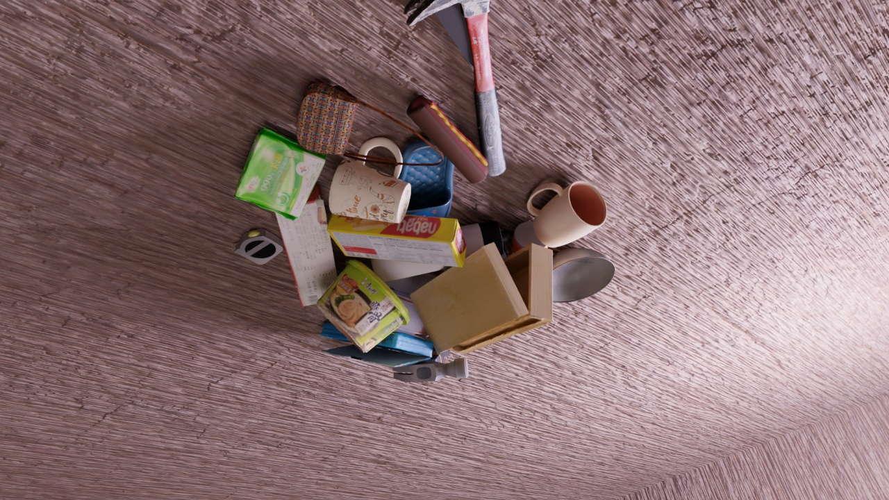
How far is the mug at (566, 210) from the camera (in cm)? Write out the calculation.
Edge pixels: (527, 209), (606, 209)
True size ≈ 13.0 cm
Size in pixels = 606 - 527 = 79 px
Focal length ≈ 640 px
Depth = focal length * true size / size in pixels = 640 * 13.0 / 79 = 105.3 cm
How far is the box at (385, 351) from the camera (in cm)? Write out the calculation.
Edge pixels: (322, 335), (433, 352)
True size ≈ 21.1 cm
Size in pixels = sqrt((433 - 322)^2 + (352 - 335)^2) = 112 px
Depth = focal length * true size / size in pixels = 640 * 21.1 / 112 = 120.6 cm
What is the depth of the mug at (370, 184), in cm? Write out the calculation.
Edge pixels: (376, 137), (376, 221)
True size ≈ 11.9 cm
Size in pixels = 221 - 137 = 84 px
Depth = focal length * true size / size in pixels = 640 * 11.9 / 84 = 90.7 cm
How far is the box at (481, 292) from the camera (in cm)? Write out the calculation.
Edge pixels: (415, 307), (552, 257)
True size ≈ 24.6 cm
Size in pixels = sqrt((552 - 415)^2 + (307 - 257)^2) = 146 px
Depth = focal length * true size / size in pixels = 640 * 24.6 / 146 = 107.8 cm
